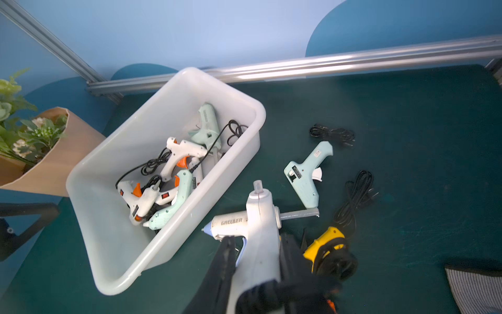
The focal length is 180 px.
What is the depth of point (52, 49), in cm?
53.7
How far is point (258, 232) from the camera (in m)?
0.089
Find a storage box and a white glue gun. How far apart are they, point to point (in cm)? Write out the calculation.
Storage box: pixel (126, 249), depth ≈ 33.1 cm
White glue gun: pixel (187, 148), depth ≈ 45.8 cm
Offset in the image plane ≈ 19.0 cm
Depth offset = 45.8 − 33.1 = 12.7 cm
Total distance = √(offset in the image plane² + depth offset²) = √(19.0² + 12.7²) = 22.9 cm
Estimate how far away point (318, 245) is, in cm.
31.3
